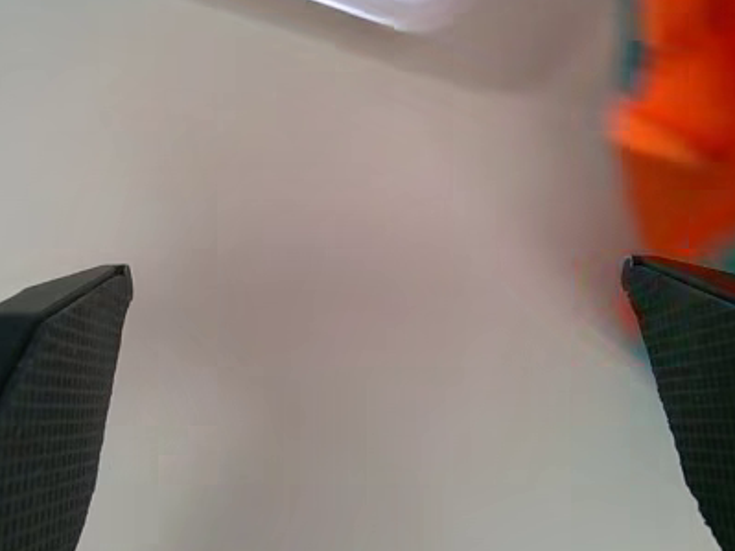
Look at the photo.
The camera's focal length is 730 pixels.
Estimate, in the real 3D scene, the distance from the point at <658, 262> to the point at <61, 406>. Reply in plain English.

My estimate is 7.6 cm.

What's the camera depth reading for the point at <34, 400>? Reply in plain English.

Depth: 6.8 cm.

How far from the point at <34, 400> is the point at <65, 474>? Reply in plain English.

Around 1.2 cm.

